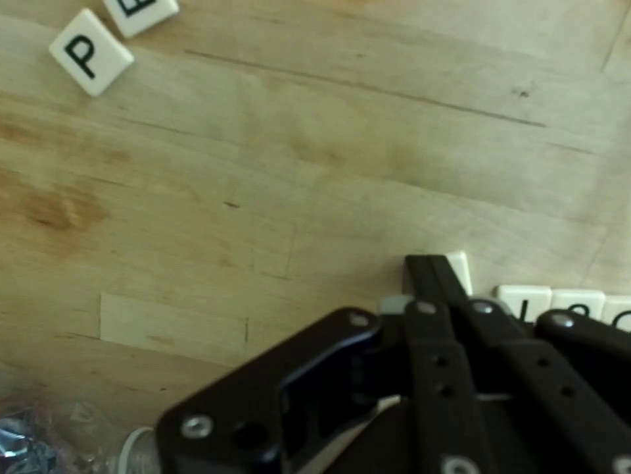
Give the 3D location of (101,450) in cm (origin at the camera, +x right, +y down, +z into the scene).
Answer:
(-8.4, 8.4, 19.3)

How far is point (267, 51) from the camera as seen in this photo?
149mm

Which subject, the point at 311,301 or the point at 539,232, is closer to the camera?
the point at 539,232

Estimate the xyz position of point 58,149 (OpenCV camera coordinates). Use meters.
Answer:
(-0.088, -0.030, 0.169)

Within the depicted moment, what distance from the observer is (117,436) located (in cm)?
20.8

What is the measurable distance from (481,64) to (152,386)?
18.1 centimetres

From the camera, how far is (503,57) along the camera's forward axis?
14.2cm

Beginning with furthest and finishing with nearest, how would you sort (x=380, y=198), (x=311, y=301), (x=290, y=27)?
(x=311, y=301), (x=380, y=198), (x=290, y=27)

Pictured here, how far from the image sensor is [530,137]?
0.15 metres

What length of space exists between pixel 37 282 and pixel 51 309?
13mm

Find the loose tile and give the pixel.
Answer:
[459, 272]

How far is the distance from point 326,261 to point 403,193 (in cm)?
3.8

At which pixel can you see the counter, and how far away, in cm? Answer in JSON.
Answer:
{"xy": [306, 106], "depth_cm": 15.4}

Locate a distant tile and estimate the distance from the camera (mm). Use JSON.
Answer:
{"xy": [92, 53], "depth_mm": 150}

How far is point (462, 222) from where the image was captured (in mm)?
165

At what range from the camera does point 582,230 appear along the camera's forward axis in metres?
0.16

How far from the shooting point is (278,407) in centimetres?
9.3

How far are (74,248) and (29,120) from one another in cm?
4.8

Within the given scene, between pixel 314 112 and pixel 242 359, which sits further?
pixel 242 359

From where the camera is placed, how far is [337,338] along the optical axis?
0.11 m
